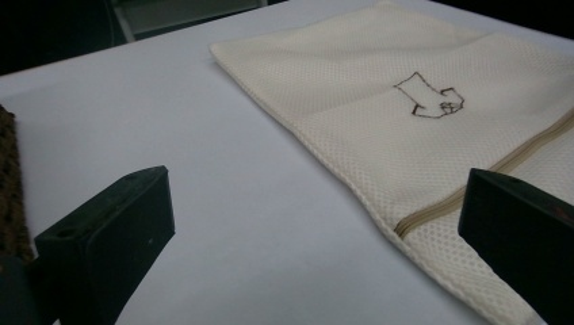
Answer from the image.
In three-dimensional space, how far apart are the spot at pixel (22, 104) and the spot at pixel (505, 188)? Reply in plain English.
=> About 408 mm apart.
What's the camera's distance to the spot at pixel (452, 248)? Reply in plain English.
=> Roughly 178 mm from the viewpoint.
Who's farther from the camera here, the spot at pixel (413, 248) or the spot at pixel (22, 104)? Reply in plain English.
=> The spot at pixel (22, 104) lies farther out.
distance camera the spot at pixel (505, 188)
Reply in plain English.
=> The spot at pixel (505, 188) sits about 74 mm away.
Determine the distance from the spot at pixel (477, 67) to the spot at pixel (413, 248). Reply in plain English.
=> I'd say 253 mm.
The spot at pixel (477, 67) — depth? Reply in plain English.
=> Approximately 323 mm.
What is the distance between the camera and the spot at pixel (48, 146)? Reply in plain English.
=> It's about 258 mm away.
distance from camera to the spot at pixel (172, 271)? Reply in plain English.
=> About 177 mm.
